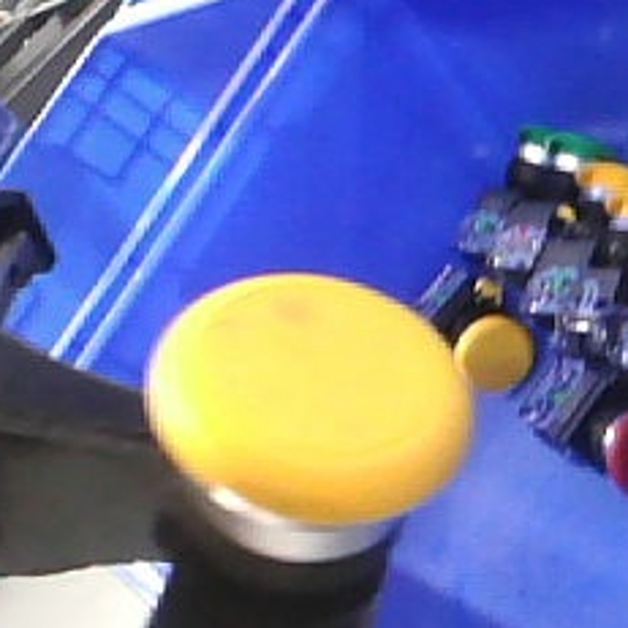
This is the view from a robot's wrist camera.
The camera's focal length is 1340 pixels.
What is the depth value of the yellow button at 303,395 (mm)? Maybe 156 mm.
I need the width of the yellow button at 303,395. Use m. It measures about 0.039 m.
